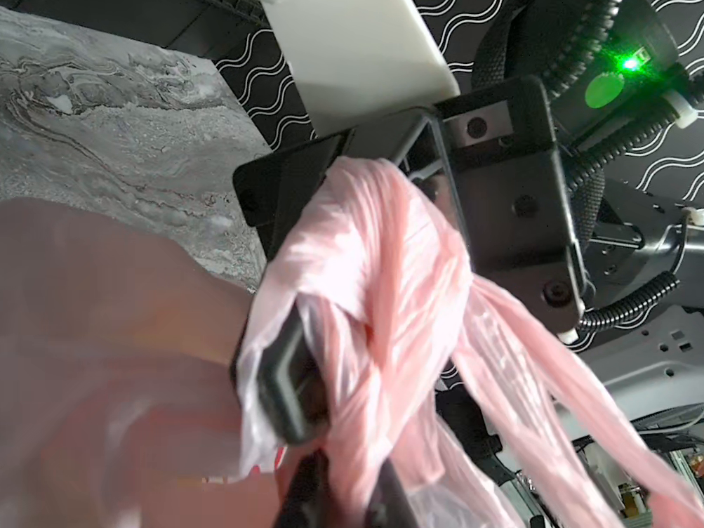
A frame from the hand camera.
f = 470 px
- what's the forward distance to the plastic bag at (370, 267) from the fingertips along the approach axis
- 0.018 m from the fingertips.
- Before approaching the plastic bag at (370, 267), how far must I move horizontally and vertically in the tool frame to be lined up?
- Shift 0.004 m to the right and 0.037 m up.
